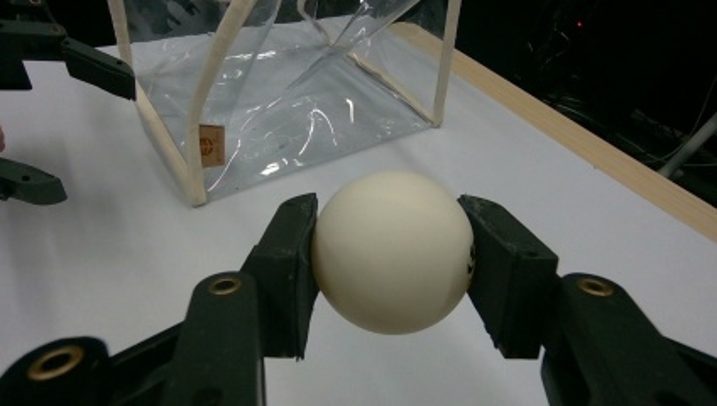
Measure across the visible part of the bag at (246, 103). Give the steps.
True span ~ 29.2 cm
Opposite edges: (137, 103), (443, 103)
Span in the image = 443 - 137 = 306 px
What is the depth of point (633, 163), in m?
0.410
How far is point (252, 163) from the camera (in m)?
0.308
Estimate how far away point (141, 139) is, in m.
0.313
